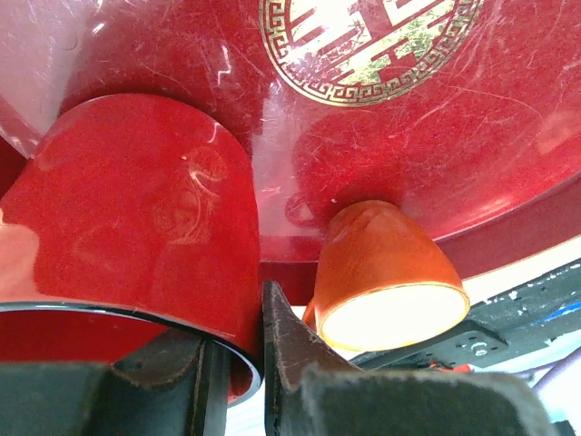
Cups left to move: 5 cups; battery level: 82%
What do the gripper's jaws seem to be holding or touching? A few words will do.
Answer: The larger red cup, at its rim
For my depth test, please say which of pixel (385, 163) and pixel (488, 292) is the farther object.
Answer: pixel (488, 292)
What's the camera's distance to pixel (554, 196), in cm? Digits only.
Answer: 20.0
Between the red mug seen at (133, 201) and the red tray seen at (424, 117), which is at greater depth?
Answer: red tray
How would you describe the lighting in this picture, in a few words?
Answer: Bright, with glare and washed-out highlights
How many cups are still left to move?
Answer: There are 5 cups left to move.
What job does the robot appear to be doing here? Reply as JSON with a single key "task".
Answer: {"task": "handling a cup on or over a red tray"}
